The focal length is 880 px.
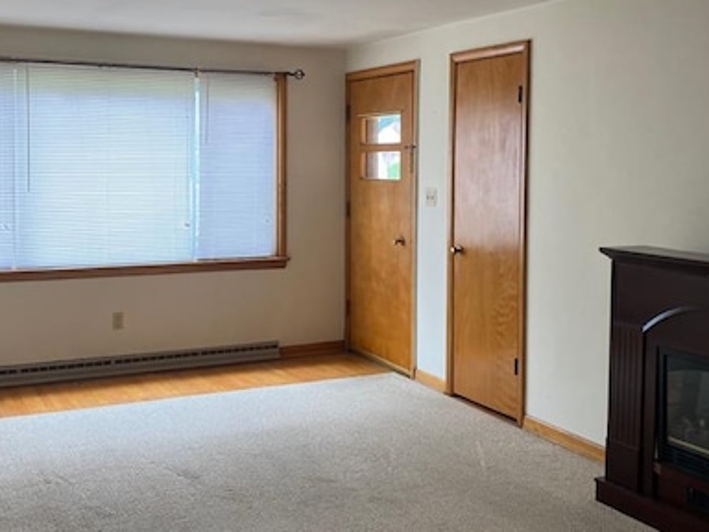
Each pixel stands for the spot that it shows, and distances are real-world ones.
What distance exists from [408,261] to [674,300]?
8.25ft

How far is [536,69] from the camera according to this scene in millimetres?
4600

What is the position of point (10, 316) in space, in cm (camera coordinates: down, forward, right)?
(32, 554, -219)

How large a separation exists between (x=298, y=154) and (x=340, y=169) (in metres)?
0.37

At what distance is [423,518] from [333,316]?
312 cm

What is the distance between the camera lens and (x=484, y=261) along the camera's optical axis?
5.10 meters

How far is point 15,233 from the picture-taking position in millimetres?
5514

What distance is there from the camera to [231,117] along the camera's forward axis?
20.1 ft

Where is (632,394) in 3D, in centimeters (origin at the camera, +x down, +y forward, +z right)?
(53, 375, 115)

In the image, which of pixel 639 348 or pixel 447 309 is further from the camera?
pixel 447 309

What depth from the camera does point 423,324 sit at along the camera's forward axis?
5776 millimetres

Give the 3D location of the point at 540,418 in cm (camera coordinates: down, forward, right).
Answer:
(80, 475, 98)

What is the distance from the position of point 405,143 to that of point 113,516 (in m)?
3.14

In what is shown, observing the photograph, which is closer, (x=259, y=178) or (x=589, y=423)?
(x=589, y=423)

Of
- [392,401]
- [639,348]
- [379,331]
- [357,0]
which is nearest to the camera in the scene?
[639,348]

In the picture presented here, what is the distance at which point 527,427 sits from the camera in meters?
4.83

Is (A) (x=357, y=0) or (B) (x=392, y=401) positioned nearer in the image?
(A) (x=357, y=0)

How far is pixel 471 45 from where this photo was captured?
16.6 feet

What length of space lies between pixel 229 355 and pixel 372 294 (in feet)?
3.62

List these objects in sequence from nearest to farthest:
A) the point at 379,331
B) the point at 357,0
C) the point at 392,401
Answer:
the point at 357,0 → the point at 392,401 → the point at 379,331

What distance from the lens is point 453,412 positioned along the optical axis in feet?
16.8

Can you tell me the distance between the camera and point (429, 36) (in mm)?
5446

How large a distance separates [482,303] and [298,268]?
1.79 metres
